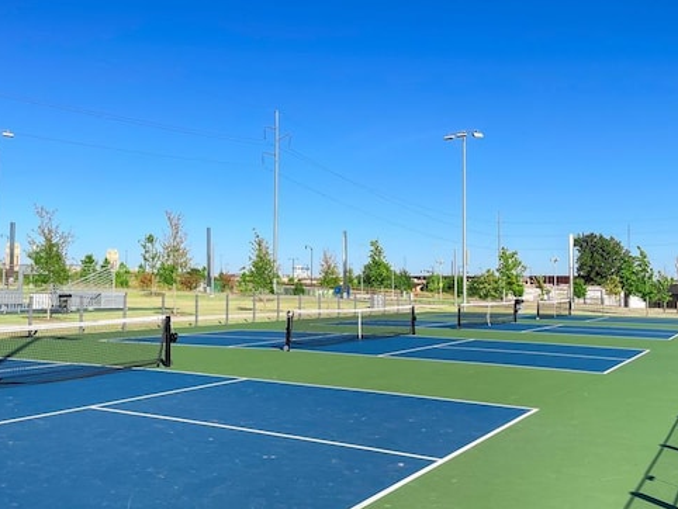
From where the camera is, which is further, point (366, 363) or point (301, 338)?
point (301, 338)

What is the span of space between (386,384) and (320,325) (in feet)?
51.5

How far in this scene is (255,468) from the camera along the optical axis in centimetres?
646

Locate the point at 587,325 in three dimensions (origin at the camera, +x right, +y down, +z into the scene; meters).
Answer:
(11.86, 3.41, 31.90)

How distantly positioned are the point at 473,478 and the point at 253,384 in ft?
21.6

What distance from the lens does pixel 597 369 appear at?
14.9m

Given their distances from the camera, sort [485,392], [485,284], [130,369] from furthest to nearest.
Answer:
[485,284]
[130,369]
[485,392]

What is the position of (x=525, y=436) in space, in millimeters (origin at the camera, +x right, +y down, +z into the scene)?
(2236, 2191, 7986)

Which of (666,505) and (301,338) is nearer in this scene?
(666,505)

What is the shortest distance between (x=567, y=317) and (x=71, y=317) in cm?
2786

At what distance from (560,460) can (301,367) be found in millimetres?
8376

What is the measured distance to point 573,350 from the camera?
1906 centimetres

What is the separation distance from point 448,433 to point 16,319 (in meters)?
25.3

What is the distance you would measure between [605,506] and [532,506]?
0.60 meters

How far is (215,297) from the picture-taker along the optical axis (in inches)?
2347

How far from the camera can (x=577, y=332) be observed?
87.7 ft

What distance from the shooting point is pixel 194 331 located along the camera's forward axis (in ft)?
83.9

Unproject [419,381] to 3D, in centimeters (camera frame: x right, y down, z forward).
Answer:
(152, 240, 1251)

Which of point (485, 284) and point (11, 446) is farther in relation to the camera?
point (485, 284)

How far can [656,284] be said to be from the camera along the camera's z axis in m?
57.6

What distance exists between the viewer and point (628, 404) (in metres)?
10.3

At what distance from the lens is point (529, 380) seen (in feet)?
42.4

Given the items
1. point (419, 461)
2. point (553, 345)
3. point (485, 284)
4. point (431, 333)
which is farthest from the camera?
point (485, 284)
